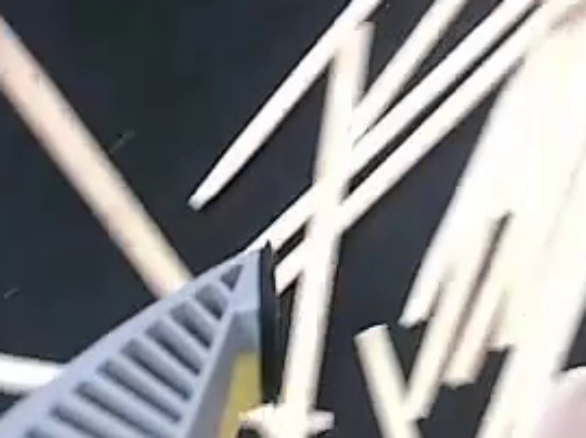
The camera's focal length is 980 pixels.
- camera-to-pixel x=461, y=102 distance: 11.4 inches
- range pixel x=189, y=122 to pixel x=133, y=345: 6.9 inches
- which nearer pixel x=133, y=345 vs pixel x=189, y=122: pixel x=133, y=345
